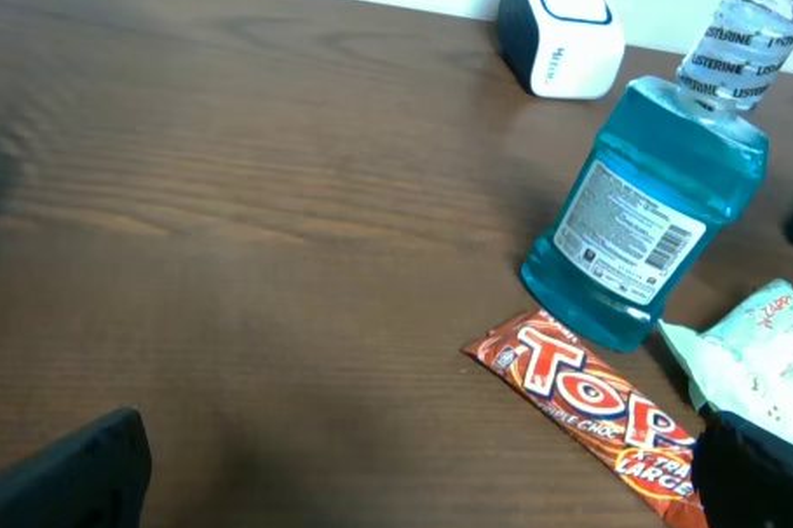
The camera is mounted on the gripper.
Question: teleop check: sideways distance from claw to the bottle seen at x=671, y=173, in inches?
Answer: right 4.3 inches

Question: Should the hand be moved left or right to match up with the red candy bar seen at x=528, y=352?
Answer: right

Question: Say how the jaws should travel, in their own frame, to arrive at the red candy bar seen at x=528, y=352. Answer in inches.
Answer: right 2.1 inches; down 3.7 inches; forward 5.9 inches

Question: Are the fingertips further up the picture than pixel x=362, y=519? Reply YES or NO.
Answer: YES

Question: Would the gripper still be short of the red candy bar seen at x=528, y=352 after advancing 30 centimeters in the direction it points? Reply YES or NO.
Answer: NO

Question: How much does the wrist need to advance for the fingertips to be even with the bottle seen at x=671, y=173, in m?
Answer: 0.160 meters

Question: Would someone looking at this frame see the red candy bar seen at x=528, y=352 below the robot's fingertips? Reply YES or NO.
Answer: NO

